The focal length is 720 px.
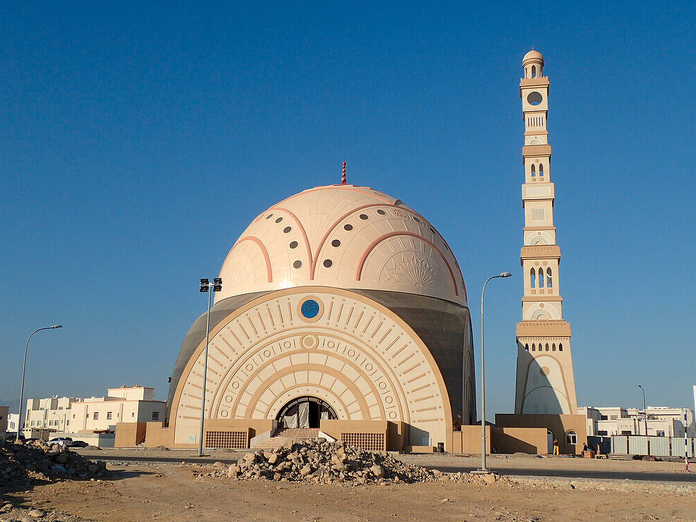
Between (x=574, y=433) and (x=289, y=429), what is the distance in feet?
60.8

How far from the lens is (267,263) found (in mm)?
46418

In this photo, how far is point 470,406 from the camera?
155ft

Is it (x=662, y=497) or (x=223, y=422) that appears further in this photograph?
(x=223, y=422)

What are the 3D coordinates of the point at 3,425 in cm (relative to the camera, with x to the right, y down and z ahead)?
(-3409, 1634, 7128)

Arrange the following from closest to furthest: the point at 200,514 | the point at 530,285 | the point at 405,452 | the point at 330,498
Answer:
the point at 200,514 < the point at 330,498 < the point at 405,452 < the point at 530,285

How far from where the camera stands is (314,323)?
40519mm

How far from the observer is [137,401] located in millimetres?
70175

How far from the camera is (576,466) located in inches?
1191

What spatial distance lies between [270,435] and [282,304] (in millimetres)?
7441

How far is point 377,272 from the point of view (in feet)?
147

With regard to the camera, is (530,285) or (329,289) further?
(530,285)

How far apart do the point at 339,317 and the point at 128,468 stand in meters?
17.5

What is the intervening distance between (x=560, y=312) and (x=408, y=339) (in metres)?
14.6

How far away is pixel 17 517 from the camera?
14.3 meters

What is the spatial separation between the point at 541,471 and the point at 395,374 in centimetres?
1310

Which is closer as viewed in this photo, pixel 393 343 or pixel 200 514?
pixel 200 514

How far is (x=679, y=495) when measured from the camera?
1995 centimetres

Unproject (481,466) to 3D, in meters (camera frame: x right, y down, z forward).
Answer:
(5.34, 8.20, 28.58)

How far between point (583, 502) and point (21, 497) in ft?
45.8

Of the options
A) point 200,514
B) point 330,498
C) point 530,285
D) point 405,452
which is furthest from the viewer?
point 530,285

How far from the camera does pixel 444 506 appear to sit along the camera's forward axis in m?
17.2

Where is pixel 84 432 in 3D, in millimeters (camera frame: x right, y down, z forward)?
(-24312, 15787, 66269)
